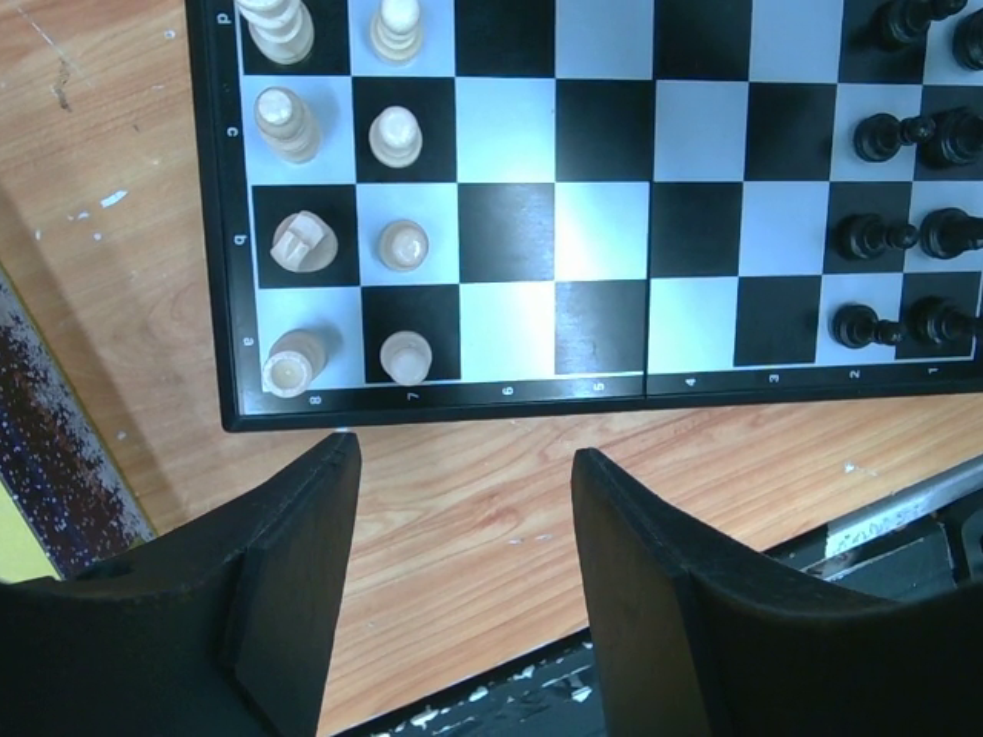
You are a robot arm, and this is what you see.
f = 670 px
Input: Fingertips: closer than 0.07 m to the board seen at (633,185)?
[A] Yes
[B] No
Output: [B]
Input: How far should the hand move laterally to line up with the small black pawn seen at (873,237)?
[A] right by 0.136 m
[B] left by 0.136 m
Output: [A]
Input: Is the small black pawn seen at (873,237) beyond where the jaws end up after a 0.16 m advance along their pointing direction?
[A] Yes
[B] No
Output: [B]
